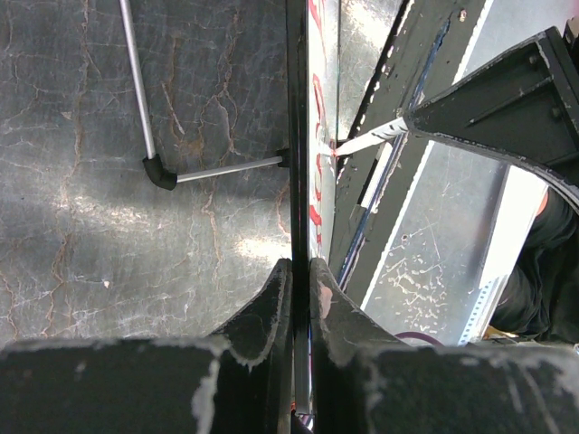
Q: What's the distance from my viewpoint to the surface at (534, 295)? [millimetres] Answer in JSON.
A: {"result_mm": 961}
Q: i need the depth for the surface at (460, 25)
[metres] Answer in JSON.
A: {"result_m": 0.406}
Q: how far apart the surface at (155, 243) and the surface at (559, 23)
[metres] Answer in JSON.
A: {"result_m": 0.648}
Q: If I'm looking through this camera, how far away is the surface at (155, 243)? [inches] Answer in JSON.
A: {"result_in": 10.5}
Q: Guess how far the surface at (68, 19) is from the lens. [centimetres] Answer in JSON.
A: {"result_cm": 20.1}
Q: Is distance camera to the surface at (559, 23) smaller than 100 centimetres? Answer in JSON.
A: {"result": true}
